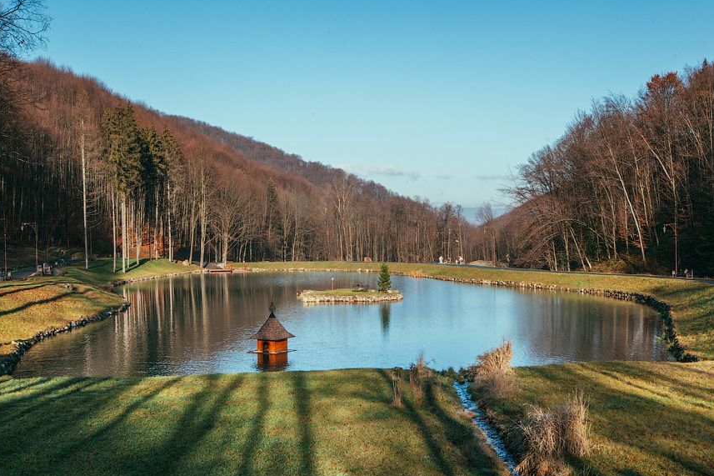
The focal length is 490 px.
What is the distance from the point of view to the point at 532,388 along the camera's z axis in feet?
42.3

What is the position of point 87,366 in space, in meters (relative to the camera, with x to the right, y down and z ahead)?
(-9.79, 4.67, 18.20)

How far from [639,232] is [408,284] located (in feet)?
79.8

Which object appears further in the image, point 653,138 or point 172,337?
point 653,138

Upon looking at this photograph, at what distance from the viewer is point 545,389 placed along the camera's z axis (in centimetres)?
1269

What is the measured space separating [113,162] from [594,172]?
54092 millimetres

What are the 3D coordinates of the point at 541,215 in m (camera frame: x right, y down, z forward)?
(23.28, -2.82, 61.92)

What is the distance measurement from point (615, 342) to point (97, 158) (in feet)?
234

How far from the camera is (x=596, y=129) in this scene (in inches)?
2466

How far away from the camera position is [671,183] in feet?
165

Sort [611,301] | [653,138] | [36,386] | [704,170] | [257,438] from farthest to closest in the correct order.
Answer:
[653,138], [704,170], [611,301], [36,386], [257,438]

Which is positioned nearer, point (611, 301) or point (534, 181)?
point (611, 301)

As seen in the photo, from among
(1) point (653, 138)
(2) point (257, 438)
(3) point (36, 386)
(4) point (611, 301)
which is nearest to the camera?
(2) point (257, 438)

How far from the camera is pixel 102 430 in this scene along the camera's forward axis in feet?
31.3

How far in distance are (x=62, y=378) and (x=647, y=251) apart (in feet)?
178

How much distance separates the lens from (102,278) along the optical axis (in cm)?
4735

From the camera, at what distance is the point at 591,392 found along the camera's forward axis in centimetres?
1222

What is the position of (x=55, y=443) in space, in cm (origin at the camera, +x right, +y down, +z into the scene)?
(-526, 360, 876)

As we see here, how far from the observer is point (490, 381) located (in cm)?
1351

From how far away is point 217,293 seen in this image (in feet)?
145

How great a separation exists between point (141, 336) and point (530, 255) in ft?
170

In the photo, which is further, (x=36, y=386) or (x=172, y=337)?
(x=172, y=337)

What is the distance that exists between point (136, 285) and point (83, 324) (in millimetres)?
23991
